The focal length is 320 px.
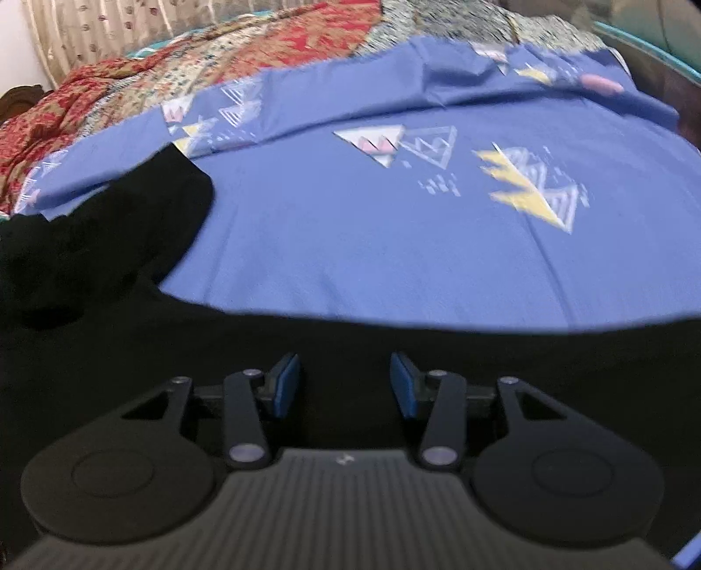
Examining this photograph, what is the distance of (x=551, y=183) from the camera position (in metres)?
0.259

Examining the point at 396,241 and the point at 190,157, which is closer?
the point at 396,241

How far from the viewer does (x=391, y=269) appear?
0.769 ft

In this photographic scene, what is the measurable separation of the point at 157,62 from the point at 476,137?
105.6cm

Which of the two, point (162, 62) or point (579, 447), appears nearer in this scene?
point (579, 447)

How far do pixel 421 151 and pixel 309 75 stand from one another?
23.9cm

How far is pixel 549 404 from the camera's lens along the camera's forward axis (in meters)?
0.071

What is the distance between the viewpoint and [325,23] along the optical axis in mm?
540

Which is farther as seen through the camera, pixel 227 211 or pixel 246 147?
pixel 246 147

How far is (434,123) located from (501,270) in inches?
9.80

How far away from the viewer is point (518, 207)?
0.814ft

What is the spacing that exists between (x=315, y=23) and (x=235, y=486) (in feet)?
2.583

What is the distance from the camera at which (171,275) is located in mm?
279

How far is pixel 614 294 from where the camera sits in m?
0.176

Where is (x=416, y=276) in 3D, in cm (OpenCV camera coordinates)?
(5.0, -0.6, 22.6)

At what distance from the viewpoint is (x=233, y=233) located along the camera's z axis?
0.990ft

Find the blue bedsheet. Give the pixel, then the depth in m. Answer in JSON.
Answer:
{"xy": [394, 246], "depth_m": 0.248}

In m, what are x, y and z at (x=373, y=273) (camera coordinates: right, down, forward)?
(0.020, -0.008, 0.235)
